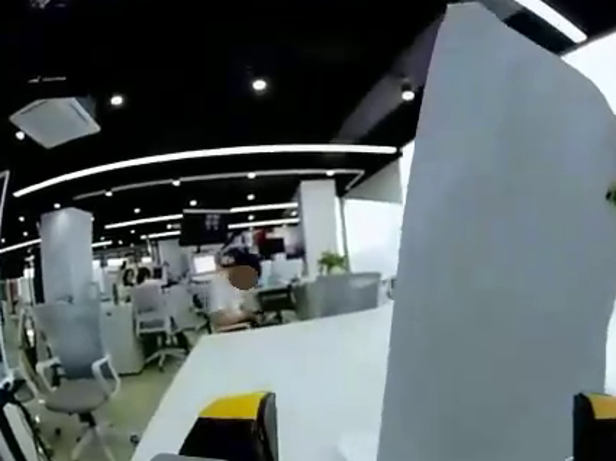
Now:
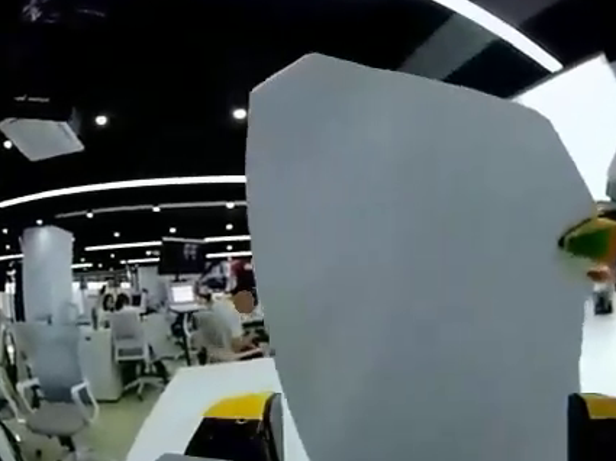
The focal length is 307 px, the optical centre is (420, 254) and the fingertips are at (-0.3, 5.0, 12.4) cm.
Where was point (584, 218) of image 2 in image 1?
out of view
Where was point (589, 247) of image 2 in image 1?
out of view
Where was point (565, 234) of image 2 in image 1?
[612, 189]
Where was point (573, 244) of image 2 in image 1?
out of view
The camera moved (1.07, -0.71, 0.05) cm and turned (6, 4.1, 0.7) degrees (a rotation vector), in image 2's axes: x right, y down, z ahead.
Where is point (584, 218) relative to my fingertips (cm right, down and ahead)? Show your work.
Match in image 1: out of view, so can't triangulate
Estimated depth ≈ 18.6 cm
Right of the camera ≈ 11.2 cm
Down from the camera ≈ -2.5 cm
Offset = (right, down, depth) − fingertips = (11.2, -2.5, 18.6) − (-0.3, 5.0, 12.4) = (11.5, -7.5, 6.2) cm
If I closed now, would that point be between the fingertips? no
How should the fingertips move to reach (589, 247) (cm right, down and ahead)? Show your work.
Match in image 1: out of view, so can't triangulate
Estimated depth ≈ 17.4 cm
Right of the camera ≈ 10.8 cm
Down from the camera ≈ -0.5 cm
Offset = (right, down, depth) − fingertips = (10.8, -0.5, 17.4) − (-0.3, 5.0, 12.4) = (11.1, -5.5, 5.0) cm
If I closed now, would that point be between the fingertips? no
